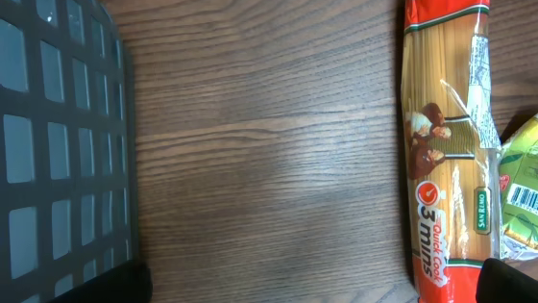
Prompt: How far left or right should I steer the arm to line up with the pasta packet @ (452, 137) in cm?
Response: 10.3 cm to the right.

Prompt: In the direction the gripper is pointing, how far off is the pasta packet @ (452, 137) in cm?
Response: 13.8 cm.

